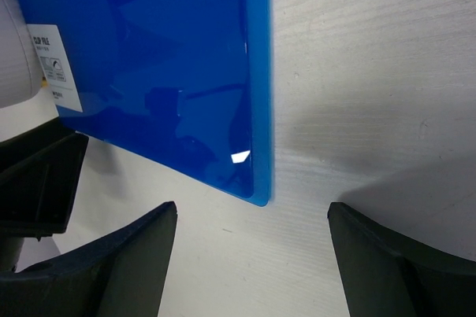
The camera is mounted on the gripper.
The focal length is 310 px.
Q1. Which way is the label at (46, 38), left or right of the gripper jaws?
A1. Hmm, left.

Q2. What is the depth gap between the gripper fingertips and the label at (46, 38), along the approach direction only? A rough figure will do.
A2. The label at (46, 38) is 0.17 meters ahead.

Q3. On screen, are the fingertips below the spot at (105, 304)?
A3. No.

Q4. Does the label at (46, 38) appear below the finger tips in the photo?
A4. No.

